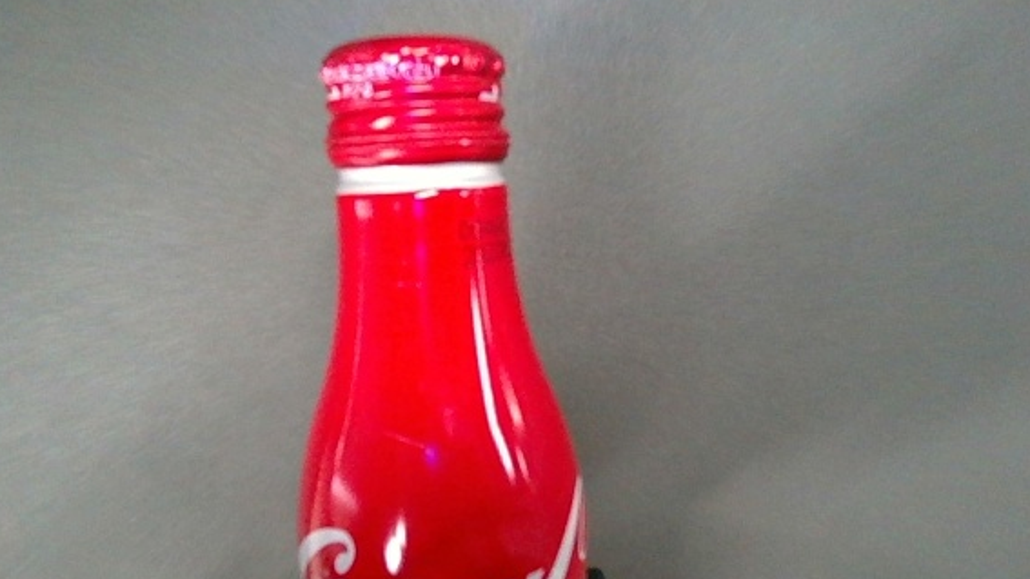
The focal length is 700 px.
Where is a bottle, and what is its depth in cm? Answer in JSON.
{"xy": [442, 510], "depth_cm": 10.2}
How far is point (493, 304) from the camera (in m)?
0.104
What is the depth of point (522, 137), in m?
0.177
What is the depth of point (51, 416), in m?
0.189
